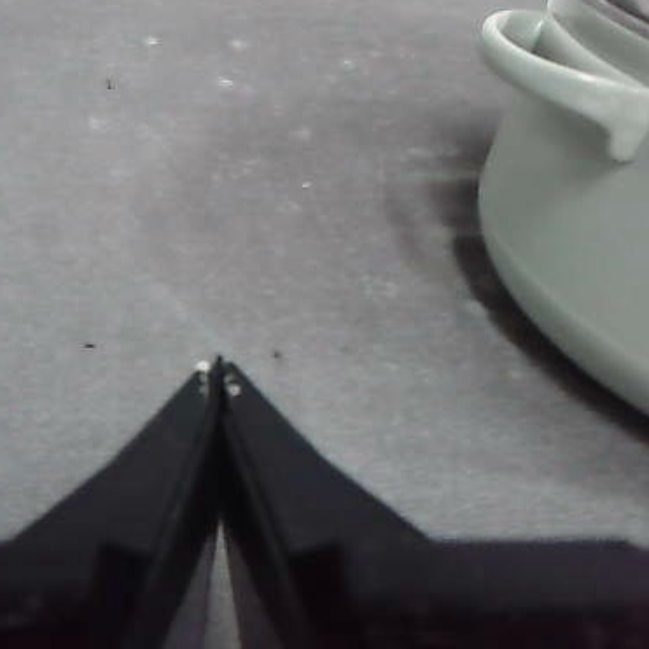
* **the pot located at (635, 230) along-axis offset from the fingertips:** 0.13 meters
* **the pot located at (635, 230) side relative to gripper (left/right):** right
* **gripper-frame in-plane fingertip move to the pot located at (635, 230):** right: 0.14 meters, down: 0.02 meters
